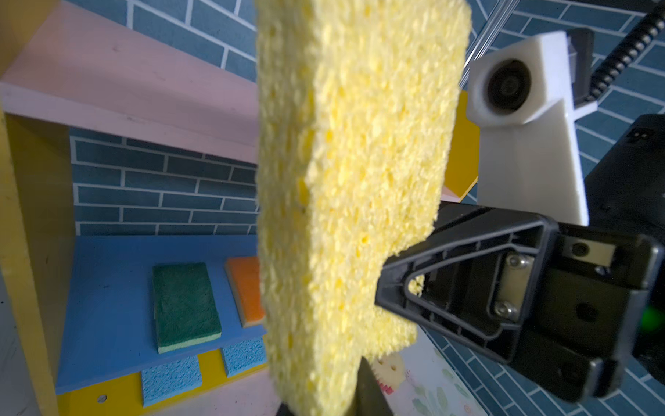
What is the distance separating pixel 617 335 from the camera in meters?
0.083

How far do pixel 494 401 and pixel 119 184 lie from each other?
3.426ft

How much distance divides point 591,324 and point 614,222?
0.076m

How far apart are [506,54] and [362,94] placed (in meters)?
0.090

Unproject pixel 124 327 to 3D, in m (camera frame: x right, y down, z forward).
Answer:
(-0.250, 0.135, 0.287)

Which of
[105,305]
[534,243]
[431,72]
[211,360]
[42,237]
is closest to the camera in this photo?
[431,72]

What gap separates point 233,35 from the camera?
0.424 metres

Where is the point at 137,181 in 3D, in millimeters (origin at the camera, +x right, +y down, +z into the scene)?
(-371, -46, 474)

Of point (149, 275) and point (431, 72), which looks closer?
point (431, 72)

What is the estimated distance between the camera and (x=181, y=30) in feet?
1.267

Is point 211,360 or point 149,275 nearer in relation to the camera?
point 149,275

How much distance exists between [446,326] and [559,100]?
9.2 cm

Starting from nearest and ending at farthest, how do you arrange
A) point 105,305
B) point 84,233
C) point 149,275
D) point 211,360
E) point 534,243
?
point 534,243 < point 105,305 < point 149,275 < point 211,360 < point 84,233

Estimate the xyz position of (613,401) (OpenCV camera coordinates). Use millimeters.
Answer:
(613, 391, 512)

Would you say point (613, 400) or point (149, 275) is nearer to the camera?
point (149, 275)

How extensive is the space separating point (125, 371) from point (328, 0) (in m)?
0.369

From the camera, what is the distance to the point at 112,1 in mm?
336

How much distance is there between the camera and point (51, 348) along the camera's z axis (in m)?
0.198

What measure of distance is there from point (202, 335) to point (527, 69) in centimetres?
37.4

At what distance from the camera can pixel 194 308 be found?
1.059ft

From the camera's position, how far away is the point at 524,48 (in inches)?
3.83

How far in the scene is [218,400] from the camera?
1.281ft

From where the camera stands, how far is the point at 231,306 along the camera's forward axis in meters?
0.370
